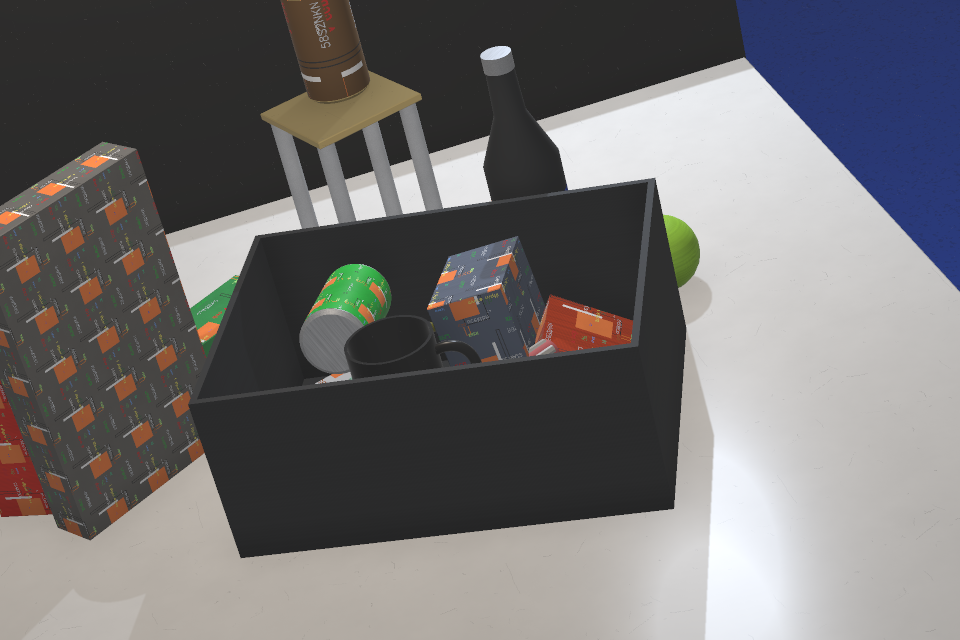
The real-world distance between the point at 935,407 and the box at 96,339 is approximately 0.77 metres.
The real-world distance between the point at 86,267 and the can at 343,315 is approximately 0.24 metres.
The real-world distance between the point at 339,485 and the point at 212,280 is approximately 0.60 metres.
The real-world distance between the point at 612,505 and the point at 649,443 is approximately 0.07 metres.
